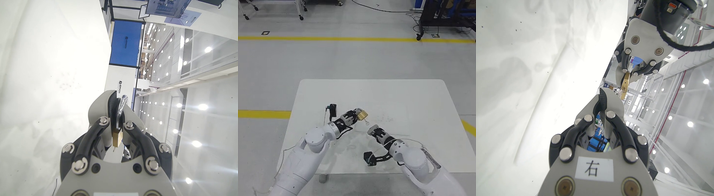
How far does the camera sit from pixel (219, 119), in m? Format: JSON
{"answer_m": 5.47}
I wonder if pixel (211, 14) is further away from the camera than pixel (198, 177). Format: JSON
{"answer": false}
Based on this photo, what's the distance between pixel (30, 144) and pixel (211, 14), in m? Format: JSON
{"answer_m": 4.17}
Does the camera see pixel (39, 15) from a shorter distance than pixel (30, 144)? Format: JSON
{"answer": true}
quick q: pixel (90, 18) farther from cam than pixel (123, 3)? Format: JSON
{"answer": false}
What's the spatial distance between pixel (39, 15) and pixel (123, 3), in m? Format: JSON
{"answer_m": 3.56}
